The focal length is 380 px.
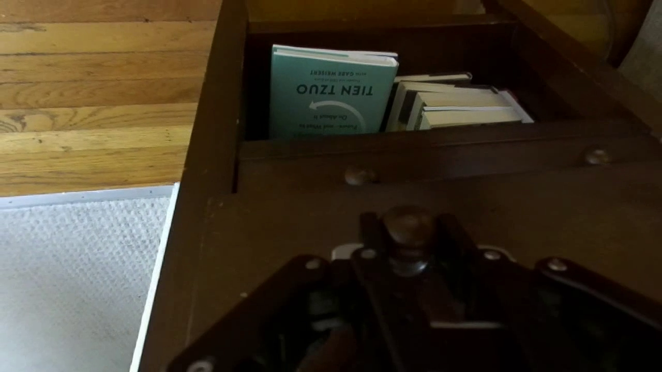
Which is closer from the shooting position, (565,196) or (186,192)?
(565,196)

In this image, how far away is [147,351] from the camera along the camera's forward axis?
0.199 meters

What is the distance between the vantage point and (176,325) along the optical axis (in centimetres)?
20.8

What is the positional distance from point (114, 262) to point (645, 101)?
115.7 centimetres

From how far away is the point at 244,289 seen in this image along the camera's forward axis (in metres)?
0.168

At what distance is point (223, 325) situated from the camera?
0.301 ft

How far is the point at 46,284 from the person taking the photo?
3.497 ft

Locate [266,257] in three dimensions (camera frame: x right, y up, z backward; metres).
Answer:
(-0.032, -0.033, -0.179)

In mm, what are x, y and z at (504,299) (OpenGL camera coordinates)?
(42, -27, -93)

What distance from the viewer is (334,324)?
0.401 feet

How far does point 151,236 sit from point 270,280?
992 mm

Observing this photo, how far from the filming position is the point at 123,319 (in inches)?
48.80

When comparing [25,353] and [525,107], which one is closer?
[525,107]

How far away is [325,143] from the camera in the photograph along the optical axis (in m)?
0.337

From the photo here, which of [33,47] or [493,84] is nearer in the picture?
[493,84]

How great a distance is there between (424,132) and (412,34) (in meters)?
0.243

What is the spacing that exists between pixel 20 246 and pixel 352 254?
1148 millimetres

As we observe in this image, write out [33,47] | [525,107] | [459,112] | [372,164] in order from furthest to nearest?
[33,47], [525,107], [459,112], [372,164]

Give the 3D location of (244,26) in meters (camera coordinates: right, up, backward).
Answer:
(-0.117, 0.213, -0.500)

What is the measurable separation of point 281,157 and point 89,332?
1.323 m

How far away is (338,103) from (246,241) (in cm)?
36.1

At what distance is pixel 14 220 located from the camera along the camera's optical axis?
0.896 meters

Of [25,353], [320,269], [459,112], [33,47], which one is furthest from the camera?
[25,353]
